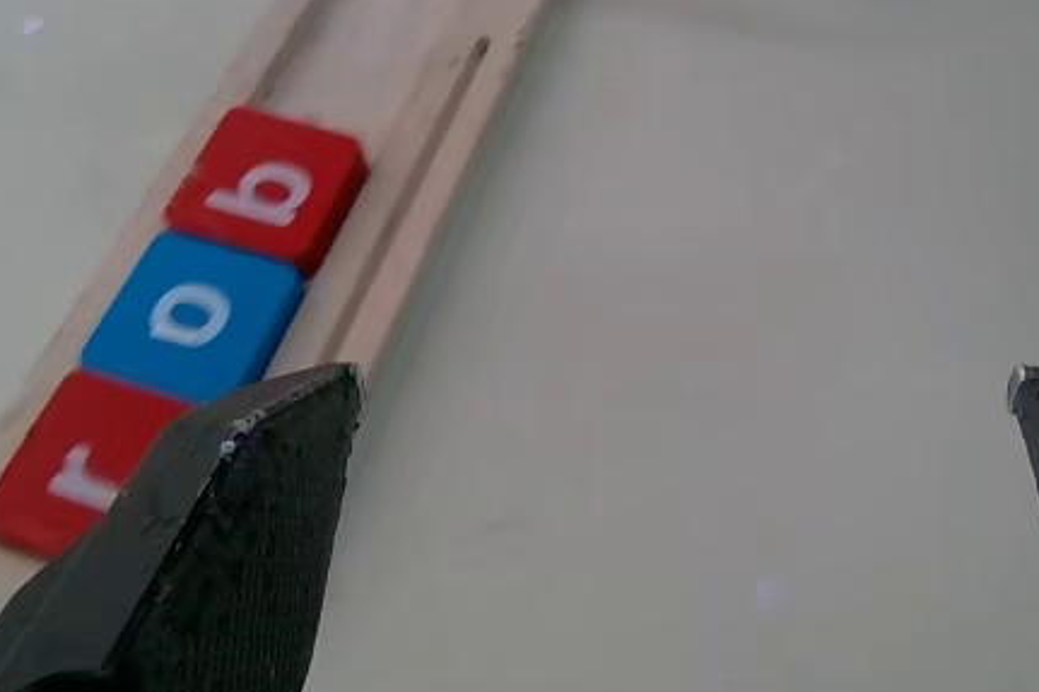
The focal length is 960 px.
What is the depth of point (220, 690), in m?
0.07
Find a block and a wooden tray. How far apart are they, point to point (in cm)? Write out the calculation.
Block: at (194, 329), depth ≈ 16.9 cm
Wooden tray: at (391, 44), depth ≈ 21.3 cm
Offset across the image ≈ 6.9 cm
Depth offset = 21.3 - 16.9 = 4.4 cm
Total distance = √(offset across the image² + depth offset²) = √(6.9² + 4.4²) = 8.2 cm
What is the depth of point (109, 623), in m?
0.06
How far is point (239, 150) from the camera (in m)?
0.19
